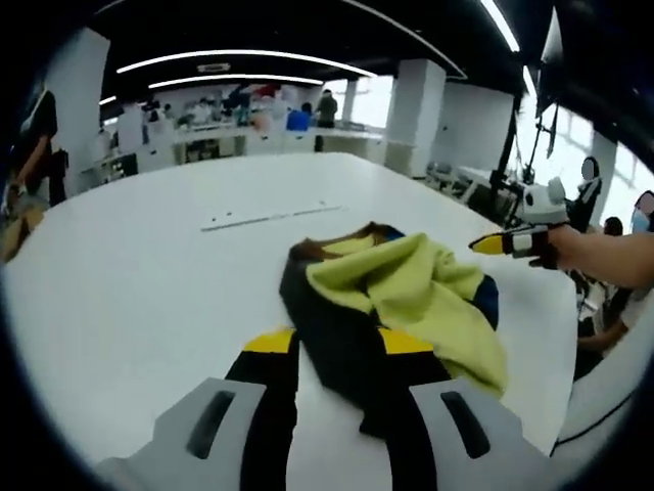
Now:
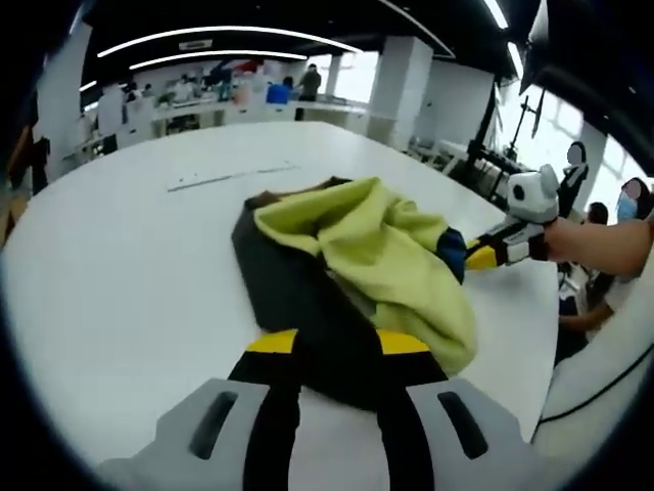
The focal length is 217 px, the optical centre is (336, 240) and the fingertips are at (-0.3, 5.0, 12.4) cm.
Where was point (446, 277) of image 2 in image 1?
[484, 327]
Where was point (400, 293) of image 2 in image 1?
[446, 347]
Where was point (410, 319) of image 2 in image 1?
[455, 369]
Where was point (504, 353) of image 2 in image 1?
[527, 384]
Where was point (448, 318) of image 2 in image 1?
[486, 365]
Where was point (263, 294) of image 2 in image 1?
[322, 355]
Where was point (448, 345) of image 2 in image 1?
[484, 388]
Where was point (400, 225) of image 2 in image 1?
[443, 279]
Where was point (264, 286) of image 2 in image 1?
[325, 348]
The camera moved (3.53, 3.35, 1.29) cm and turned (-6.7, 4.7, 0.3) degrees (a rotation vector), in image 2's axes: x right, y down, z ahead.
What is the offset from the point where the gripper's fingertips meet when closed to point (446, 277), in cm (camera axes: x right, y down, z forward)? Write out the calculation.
Same point in image 1: (484, 327)
Lens distortion: too large to triangulate
Depth ~ 18.1 cm
Right of the camera ~ 10.2 cm
Down from the camera ~ 3.4 cm
Offset = (right, down, depth) - fingertips = (10.2, 3.4, 18.1) - (-0.3, 5.0, 12.4) = (10.5, -1.6, 5.7) cm
Between the fingers? no
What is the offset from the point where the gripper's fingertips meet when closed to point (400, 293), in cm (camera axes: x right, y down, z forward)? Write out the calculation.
Same point in image 1: (446, 347)
Lens distortion: too large to triangulate
Depth ~ 15.2 cm
Right of the camera ~ 4.7 cm
Down from the camera ~ 3.9 cm
Offset = (right, down, depth) - fingertips = (4.7, 3.9, 15.2) - (-0.3, 5.0, 12.4) = (5.0, -1.1, 2.8) cm
Between the fingers? no
